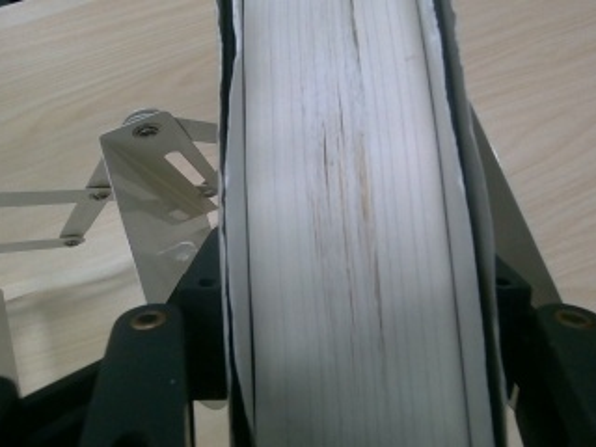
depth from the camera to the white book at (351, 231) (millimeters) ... 66
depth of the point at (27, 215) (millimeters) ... 286
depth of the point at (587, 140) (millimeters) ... 290
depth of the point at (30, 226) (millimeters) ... 284
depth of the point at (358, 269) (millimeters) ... 66
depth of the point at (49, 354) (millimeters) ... 265
